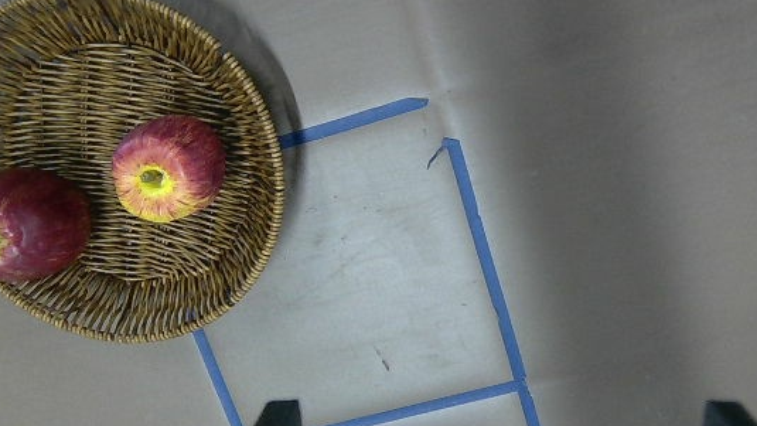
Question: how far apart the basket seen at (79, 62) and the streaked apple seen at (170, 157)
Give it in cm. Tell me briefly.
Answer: 12.3 centimetres or so.

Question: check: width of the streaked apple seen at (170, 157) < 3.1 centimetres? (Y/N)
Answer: N

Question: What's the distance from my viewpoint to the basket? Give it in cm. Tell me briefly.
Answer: 46.3 centimetres, roughly.

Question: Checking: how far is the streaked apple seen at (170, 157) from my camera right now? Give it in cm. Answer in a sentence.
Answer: That's 41.0 centimetres.

